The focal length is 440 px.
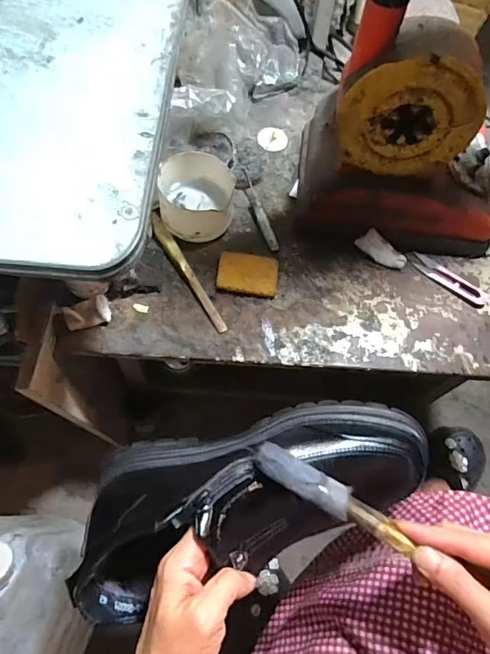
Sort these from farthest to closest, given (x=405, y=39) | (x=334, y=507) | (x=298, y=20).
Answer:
(x=298, y=20)
(x=405, y=39)
(x=334, y=507)

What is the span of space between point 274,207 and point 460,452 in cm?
53.6

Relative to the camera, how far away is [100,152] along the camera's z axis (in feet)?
1.182

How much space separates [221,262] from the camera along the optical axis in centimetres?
53.8

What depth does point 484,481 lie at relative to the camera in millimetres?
837

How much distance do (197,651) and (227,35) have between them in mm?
632

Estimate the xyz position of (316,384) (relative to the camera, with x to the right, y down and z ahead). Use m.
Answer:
(0.114, 0.092, 0.710)

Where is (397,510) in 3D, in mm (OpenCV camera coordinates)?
(147, 177, 428)

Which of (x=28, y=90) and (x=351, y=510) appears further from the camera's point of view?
(x=28, y=90)

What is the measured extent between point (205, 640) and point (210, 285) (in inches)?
14.20

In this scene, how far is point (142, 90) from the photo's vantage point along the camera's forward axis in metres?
0.386

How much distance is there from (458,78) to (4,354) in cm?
58.2

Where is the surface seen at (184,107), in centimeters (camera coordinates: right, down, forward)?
(-7.2, -26.1, 52.8)

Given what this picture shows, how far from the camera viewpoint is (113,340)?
49.4 centimetres

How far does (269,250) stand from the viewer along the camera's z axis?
557 millimetres

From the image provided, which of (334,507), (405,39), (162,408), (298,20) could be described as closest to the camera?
(334,507)

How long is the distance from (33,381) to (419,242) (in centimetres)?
48.0

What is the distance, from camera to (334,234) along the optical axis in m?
0.547

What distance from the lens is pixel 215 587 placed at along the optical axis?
0.273m

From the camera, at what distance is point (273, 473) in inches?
12.26

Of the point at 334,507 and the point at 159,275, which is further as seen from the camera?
the point at 159,275

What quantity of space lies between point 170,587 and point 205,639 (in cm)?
3.5

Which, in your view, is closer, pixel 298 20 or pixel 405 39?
pixel 405 39
